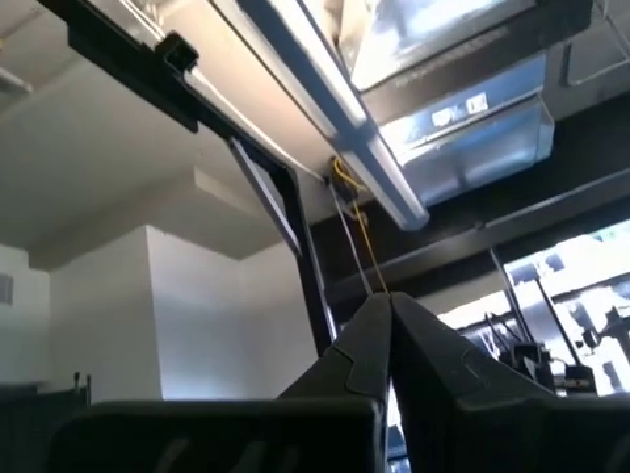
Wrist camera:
Q1. Range to the point at (572, 91)? Give it in feet. Leave out the unit.
A1. 9.8

Q2. Please report the distance between the lens and the point at (454, 66). Give it in feet. Leave out the unit.
A2. 6.9

Q3. What's the camera depth reading for the point at (381, 243)? Give it in feet. Leave out the unit.
A3. 11.9

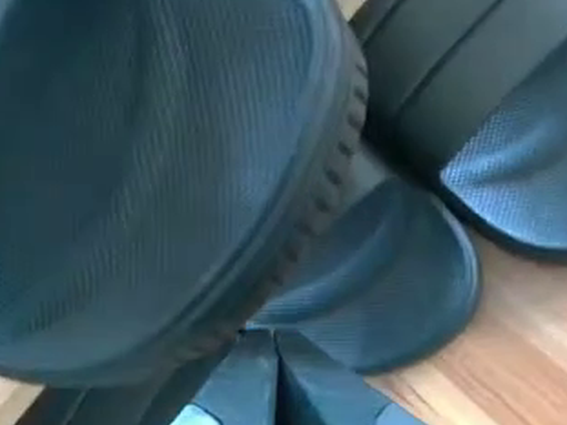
Q4. Range to the point at (265, 245)? Give it in feet. Leave out the unit.
A4. 0.3

Q5. Please report the distance between the lens and the point at (64, 369). Give it in feet. Leave out the unit.
A5. 0.3

Q6. What's the camera depth reading for the point at (482, 394)? Give it in feet. Leave out the unit.
A6. 0.8

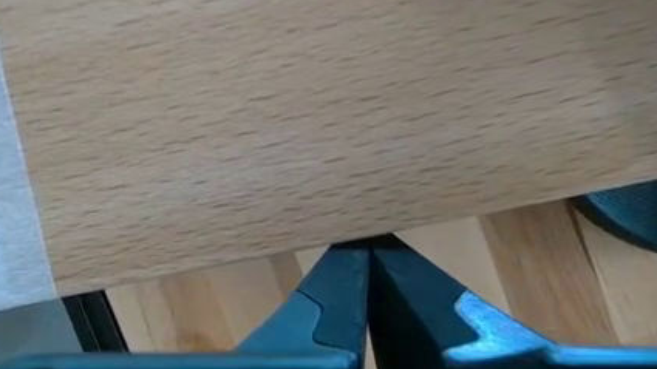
Q7. Range to the point at (356, 315)? Give it in feet. Leave out the unit.
A7. 0.2

Q8. Please report the distance between the lens and the point at (0, 203). Give it in feet. Leave out the unit.
A8. 0.3

Q9. What's the camera depth reading for the point at (303, 47)? Give it in feet. Leave out the unit.
A9. 0.3

